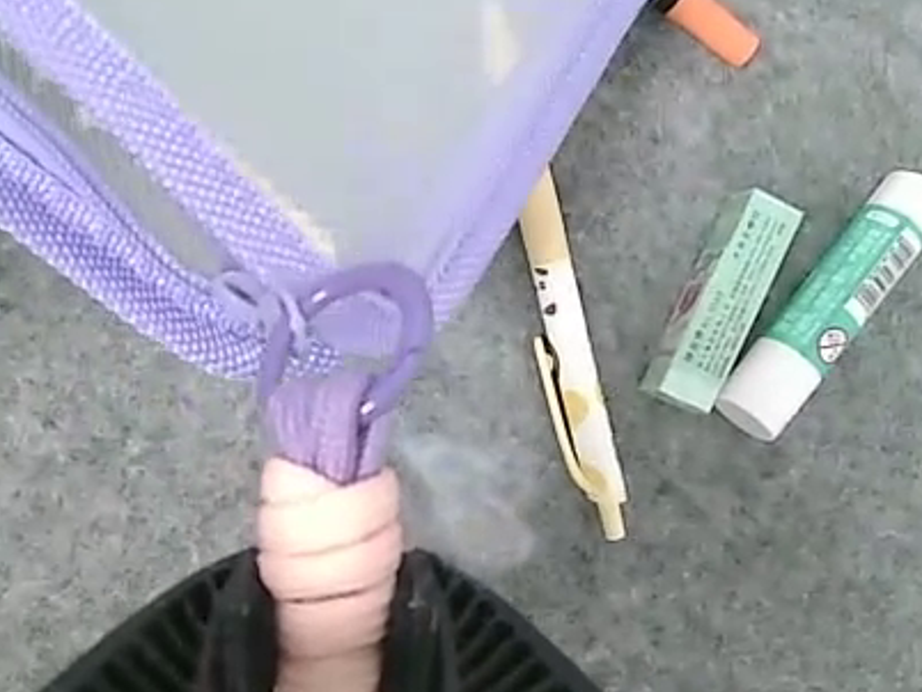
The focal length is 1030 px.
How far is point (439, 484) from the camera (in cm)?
27.9
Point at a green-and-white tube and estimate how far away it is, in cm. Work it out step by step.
Position in the image: (909, 207)
Edges: (806, 280), (864, 326)
Size in pixels = √((864 − 806)² + (326 − 280)²) = 74 px
Physical size ≈ 1.9 cm
Depth = focal length × physical size / size in pixels = 1030 × 1.9 / 74 = 26.4 cm
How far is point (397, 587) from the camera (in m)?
0.125
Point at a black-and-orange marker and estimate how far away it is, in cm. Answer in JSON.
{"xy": [680, 1], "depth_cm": 27.6}
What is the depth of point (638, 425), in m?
0.291
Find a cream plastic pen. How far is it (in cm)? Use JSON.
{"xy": [567, 356], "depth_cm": 27.9}
